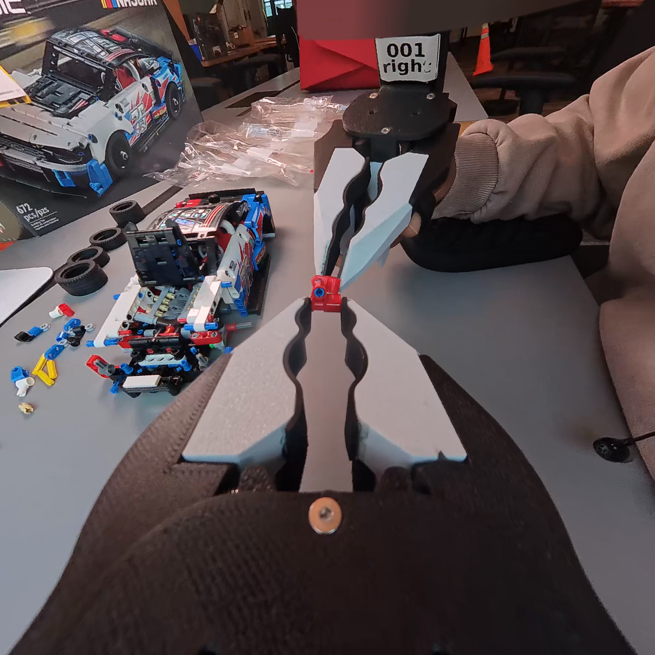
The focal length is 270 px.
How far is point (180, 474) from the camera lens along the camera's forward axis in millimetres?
60

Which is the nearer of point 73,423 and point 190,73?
point 73,423

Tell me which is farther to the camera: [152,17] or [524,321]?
[152,17]

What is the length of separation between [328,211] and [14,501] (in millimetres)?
272

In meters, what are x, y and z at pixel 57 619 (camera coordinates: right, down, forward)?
(-0.041, 0.044, 0.042)

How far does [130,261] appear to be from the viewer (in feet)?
1.19

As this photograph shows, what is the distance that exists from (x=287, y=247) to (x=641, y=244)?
12.61 inches

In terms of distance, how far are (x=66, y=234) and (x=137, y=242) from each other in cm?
34.2

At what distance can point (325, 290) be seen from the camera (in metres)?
0.14

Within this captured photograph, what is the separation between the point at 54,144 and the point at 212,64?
275.1 centimetres

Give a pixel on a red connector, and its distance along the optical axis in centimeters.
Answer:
[325, 299], 14.3 centimeters

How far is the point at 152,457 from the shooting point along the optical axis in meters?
0.06

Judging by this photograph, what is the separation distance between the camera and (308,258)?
327 mm

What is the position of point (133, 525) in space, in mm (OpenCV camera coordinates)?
(-37, 37, 52)

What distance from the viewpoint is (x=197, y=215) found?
271 mm

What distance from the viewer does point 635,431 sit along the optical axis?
166 millimetres

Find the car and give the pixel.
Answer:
(198,284)

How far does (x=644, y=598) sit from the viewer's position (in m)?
0.12

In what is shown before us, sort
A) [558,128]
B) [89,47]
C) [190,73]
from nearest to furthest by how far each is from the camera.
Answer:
[558,128], [89,47], [190,73]
